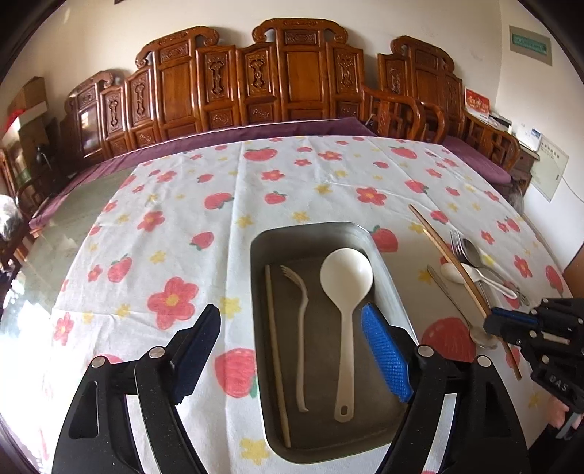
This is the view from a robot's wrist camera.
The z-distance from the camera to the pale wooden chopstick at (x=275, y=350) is 19 cm.
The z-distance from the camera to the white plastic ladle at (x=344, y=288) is 22 cm.
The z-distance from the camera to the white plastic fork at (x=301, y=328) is 21 cm.
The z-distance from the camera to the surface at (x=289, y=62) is 90 cm.
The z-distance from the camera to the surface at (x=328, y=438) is 14 cm.
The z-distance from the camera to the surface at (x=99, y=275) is 26 cm.
